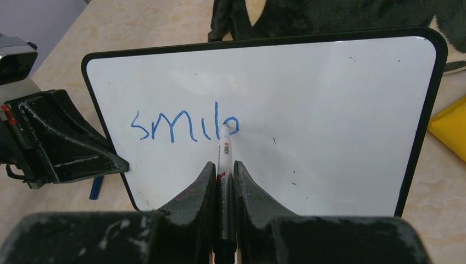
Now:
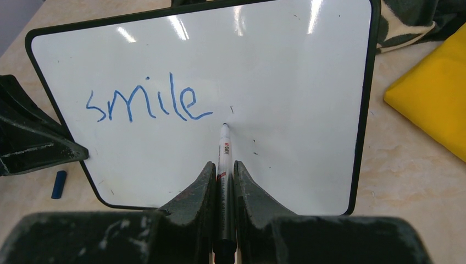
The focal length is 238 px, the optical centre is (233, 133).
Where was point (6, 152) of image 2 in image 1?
[57, 162]
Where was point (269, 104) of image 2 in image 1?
[313, 140]
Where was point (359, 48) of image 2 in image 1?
[417, 95]
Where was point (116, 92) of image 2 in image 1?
[161, 114]
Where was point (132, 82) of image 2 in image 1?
[178, 107]
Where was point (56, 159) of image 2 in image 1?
[100, 170]
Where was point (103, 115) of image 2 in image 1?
[146, 134]
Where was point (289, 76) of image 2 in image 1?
[338, 115]
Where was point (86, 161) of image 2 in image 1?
[126, 173]
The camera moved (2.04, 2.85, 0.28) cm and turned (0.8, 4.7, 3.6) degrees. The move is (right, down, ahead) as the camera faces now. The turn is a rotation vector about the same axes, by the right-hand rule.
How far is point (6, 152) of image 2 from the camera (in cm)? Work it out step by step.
Match in image 1: (57, 162)
Lens distortion: small
Without the rotation = (57, 162) rotated by (-0.8, -4.7, -3.6) degrees = (27, 180)
Parallax in y = 180 − 152 = 28 px
Pixels from centre = 180 − 133 = 47 px
Depth = (focal length × move down − pixels from centre × move ahead) ÷ parallax = (238 × 2.85 − 47 × 0.28) ÷ 28 = (678.3 − 13.16) ÷ 28 = 665.14 ÷ 28 = 23.8 cm
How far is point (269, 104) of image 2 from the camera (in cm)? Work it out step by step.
Match in image 1: (313, 140)
Lens distortion: small
Without the rotation = (313, 140) rotated by (-0.8, -4.7, -3.6) degrees = (292, 139)
Parallax in y = 139 − 104 = 35 px
Pixels from centre = 139 − 133 = 6 px
Depth = (focal length × move down − pixels from centre × move ahead) ÷ parallax = (238 × 2.85 − 6 × 0.28) ÷ 35 = (678.3 − 1.68) ÷ 35 = 676.62 ÷ 35 = 19.3 cm
